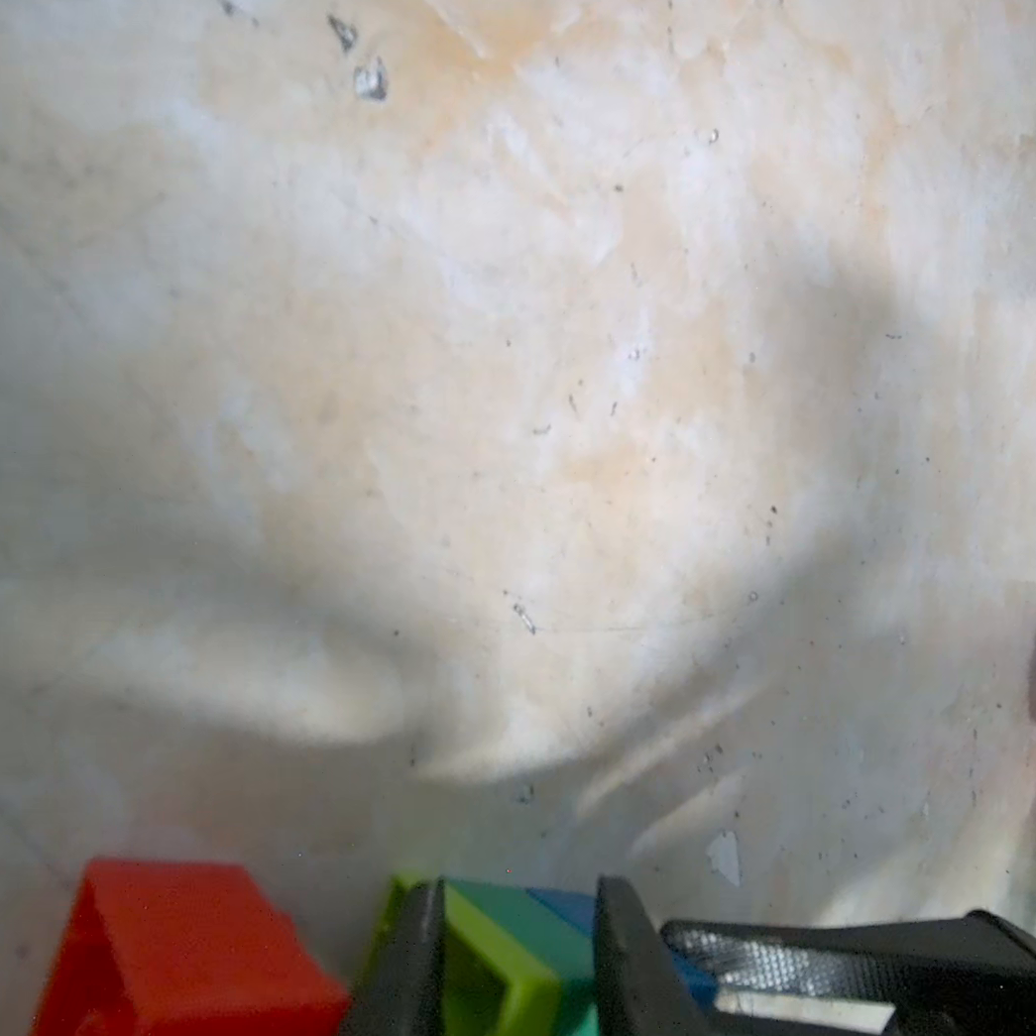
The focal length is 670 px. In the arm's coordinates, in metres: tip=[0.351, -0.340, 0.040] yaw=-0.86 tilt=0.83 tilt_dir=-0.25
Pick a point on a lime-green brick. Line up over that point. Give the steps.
Lime-green brick: at (515, 978)
Where the gripper would land: (487, 885)
Offset right in the picture: about -0.008 m, after correcting for the viewing angle (in raw pixels, the point is right of the landing spot)
Offset up in the picture: about -0.003 m
Picture right, in the arm's axes = (cos(yaw), sin(yaw)) = (cos(-0.86), sin(-0.86)) = (0.652, -0.758)
Picture up, in the arm's axes = (-sin(yaw), cos(yaw)) = (0.758, 0.652)
Move = offset right * picture right + offset up * picture up = -0.008 * (0.652, -0.758) + (-0.003) * (0.758, 0.652) = (-0.007, 0.004) m
Target = tip + move = (0.351, -0.340) + (-0.007, 0.004) = (0.344, -0.336) m
Distance to move = sqrt((-0.007)^2 + 0.004^2) = 0.008 m
Already lined up (within 0.02 m)? 0.008 < 0.02, so yes
